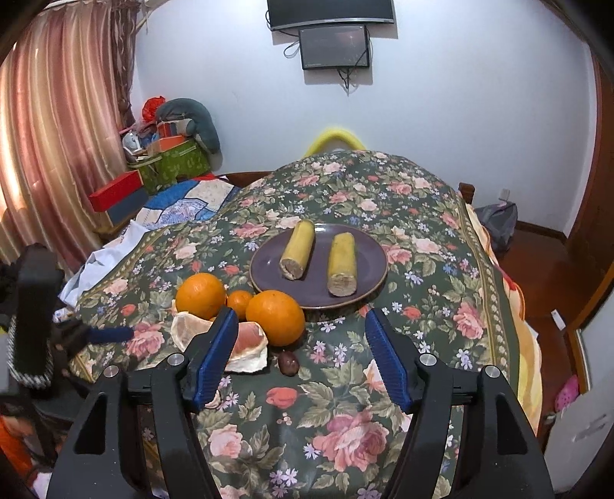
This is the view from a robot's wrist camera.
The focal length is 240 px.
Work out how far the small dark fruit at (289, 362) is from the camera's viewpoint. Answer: Roughly 21.8 centimetres from the viewpoint.
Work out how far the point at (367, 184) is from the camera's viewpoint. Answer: Roughly 56.5 centimetres from the viewpoint.
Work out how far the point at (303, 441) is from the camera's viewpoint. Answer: Roughly 15.7 centimetres from the viewpoint.
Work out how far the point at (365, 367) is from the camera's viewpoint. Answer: Roughly 21.4 centimetres from the viewpoint.
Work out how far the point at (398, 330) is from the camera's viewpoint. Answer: Roughly 24.3 centimetres from the viewpoint.
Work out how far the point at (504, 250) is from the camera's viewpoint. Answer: Roughly 103.4 centimetres from the viewpoint.
